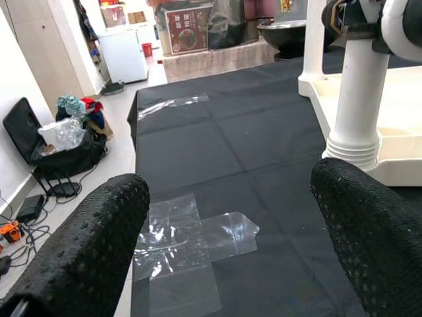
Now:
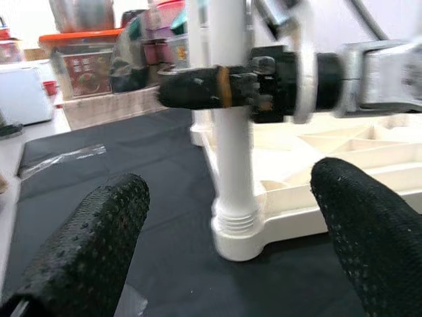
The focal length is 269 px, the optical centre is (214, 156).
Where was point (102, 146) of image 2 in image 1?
[205, 95]
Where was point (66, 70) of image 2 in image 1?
[168, 26]
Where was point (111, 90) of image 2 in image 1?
[207, 47]
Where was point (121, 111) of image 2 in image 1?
[215, 68]
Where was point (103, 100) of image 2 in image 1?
[199, 57]
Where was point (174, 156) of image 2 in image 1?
[276, 107]
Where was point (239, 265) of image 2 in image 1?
hidden
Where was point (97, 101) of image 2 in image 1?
[193, 57]
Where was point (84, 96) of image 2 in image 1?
[181, 53]
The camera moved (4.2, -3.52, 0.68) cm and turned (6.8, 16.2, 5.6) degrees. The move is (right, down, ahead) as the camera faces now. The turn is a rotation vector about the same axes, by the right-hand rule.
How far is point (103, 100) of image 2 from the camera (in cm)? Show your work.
Same point in image 1: (199, 57)
Lens distortion: small
With the camera's turn undone = (199, 57) rotated by (-6.8, -16.2, -5.6) degrees = (113, 93)
Shift in x = 113 - 103 = 10 px
Pixels from centre = 113 - 214 = -101 px
Depth = (focal length * move right - pixels from centre * move ahead) / shift = (269 * 4.2 - (-101) * 0.68) / 10 = (1129.8 - (-68.68)) / 10 = 1198.48 / 10 = 119.8 cm
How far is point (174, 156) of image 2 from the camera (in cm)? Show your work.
Same point in image 1: (276, 107)
Lens distortion: small
With the camera's turn undone = (276, 107) rotated by (-6.8, -16.2, -5.6) degrees = (195, 138)
Shift in x = 195 - 174 = 21 px
Pixels from centre = 195 - 214 = -19 px
Depth = (focal length * move right - pixels from centre * move ahead) / shift = (269 * 4.2 - (-19) * 0.68) / 21 = (1129.8 - (-12.92)) / 21 = 1142.72 / 21 = 54.4 cm
